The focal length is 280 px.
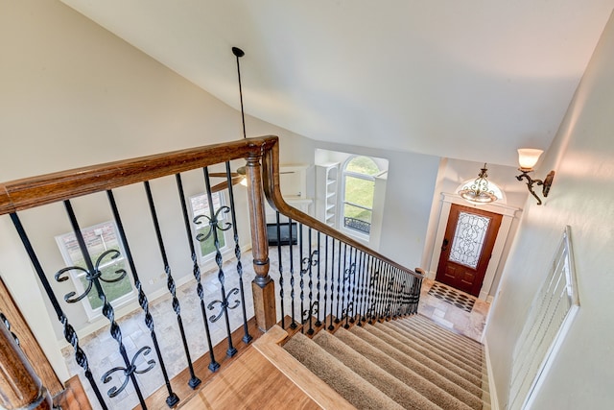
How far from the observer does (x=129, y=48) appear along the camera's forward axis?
12.6ft

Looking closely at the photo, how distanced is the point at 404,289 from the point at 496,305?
1207 mm

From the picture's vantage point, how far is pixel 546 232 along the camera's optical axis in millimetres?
1935

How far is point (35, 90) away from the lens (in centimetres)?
324

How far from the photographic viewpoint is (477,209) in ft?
16.9

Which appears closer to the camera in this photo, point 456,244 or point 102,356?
point 102,356

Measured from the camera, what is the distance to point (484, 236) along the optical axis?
5.22 metres

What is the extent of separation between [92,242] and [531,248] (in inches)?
214

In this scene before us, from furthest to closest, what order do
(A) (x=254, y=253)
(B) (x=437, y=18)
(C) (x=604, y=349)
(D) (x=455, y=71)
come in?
(D) (x=455, y=71) → (B) (x=437, y=18) → (A) (x=254, y=253) → (C) (x=604, y=349)

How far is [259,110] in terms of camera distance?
17.0ft

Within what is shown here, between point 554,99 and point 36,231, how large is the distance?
18.5 ft

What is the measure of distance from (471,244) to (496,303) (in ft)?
5.80

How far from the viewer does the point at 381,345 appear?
7.69 ft

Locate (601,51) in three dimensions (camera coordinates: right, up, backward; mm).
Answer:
(1570, 820, -1487)

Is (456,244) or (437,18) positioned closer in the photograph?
(437,18)

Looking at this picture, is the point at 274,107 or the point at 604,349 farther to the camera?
the point at 274,107

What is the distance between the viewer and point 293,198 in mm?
6629

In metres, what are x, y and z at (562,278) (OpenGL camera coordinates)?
(1.07, -0.31, -1.16)

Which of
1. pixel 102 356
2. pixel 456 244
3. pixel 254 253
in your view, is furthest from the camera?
pixel 456 244

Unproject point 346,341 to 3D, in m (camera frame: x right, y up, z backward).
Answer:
(0.30, -1.02, -2.08)

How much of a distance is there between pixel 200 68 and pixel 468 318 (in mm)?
6075

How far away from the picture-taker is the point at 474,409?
187 cm

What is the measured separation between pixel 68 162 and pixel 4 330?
3984 mm
